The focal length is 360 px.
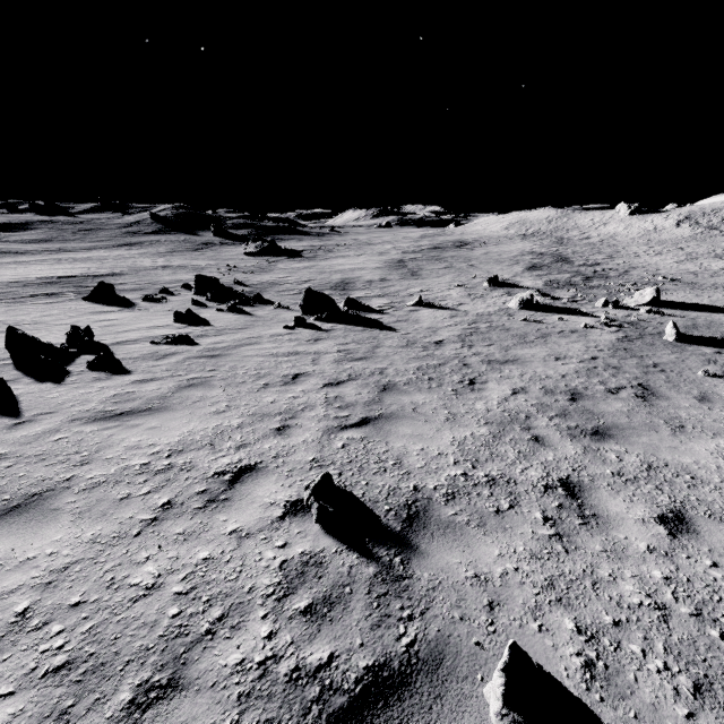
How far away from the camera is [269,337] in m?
12.8

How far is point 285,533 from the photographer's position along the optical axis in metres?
3.52

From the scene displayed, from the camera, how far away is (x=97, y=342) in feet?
36.9

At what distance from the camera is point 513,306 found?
18688 millimetres

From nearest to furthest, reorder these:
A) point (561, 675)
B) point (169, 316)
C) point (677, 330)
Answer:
point (561, 675) → point (677, 330) → point (169, 316)

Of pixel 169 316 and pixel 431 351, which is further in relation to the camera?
pixel 169 316

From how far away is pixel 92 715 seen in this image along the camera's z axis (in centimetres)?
205

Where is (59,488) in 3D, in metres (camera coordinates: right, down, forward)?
(-3.44, 1.43, 4.11)

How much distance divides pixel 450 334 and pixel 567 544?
34.5 feet

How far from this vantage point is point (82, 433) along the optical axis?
17.8 feet

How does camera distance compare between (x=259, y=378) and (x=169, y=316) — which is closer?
(x=259, y=378)

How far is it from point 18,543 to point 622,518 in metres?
6.09

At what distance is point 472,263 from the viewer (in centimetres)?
3909

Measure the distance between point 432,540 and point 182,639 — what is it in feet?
7.25

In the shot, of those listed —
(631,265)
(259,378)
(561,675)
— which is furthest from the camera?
(631,265)

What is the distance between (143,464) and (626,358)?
41.4ft

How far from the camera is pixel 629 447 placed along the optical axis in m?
5.79

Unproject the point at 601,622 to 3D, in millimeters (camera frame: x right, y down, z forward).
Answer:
(1861, 2029, 2816)

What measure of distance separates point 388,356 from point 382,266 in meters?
29.4

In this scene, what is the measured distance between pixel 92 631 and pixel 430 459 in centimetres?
383

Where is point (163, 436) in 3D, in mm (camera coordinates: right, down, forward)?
(-2974, 1110, 5422)

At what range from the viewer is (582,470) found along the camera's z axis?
503cm
